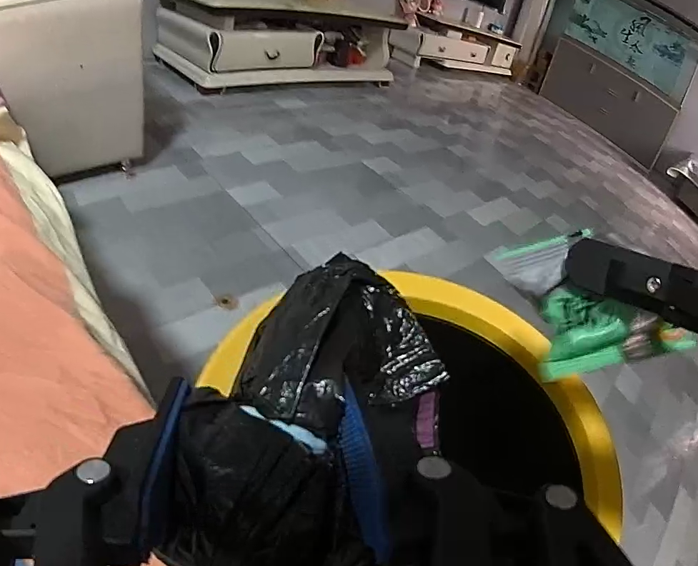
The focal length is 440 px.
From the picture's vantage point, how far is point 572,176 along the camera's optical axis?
2429 mm

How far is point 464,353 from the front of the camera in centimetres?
32.3

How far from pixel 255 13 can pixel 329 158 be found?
805 millimetres

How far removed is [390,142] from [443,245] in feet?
2.330

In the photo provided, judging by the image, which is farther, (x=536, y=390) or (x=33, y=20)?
(x=33, y=20)

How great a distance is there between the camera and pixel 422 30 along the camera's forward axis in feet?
10.079

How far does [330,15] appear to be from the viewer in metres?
1.913

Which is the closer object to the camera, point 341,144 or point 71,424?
point 71,424

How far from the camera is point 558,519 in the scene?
64mm

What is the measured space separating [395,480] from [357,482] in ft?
0.042

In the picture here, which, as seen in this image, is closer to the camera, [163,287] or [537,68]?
[163,287]

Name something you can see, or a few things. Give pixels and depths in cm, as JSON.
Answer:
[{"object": "crumpled black plastic bag", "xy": [299, 435], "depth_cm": 10.2}]

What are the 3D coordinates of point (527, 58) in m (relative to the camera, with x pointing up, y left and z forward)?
(2.436, -2.105, 4.161)

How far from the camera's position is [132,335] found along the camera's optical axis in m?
0.820

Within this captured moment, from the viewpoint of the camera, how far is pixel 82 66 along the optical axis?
89.2cm

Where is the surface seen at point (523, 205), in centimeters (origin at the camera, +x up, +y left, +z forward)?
(33.5, -78.7, 183.2)

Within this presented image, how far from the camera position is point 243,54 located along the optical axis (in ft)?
5.710

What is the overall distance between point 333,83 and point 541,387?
92.24 inches
